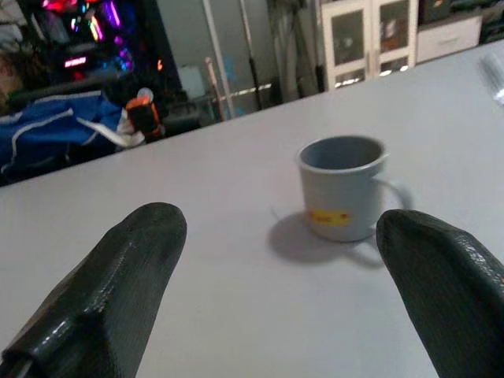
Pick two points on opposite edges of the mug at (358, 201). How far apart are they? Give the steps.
Physical size ≈ 9.9 cm
Edges: (347, 136), (364, 237)
Size in the image = √((364 − 347)² + (237 − 136)²) = 102 px
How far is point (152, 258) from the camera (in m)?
0.078
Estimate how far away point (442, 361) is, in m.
0.073
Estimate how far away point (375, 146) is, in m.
0.286
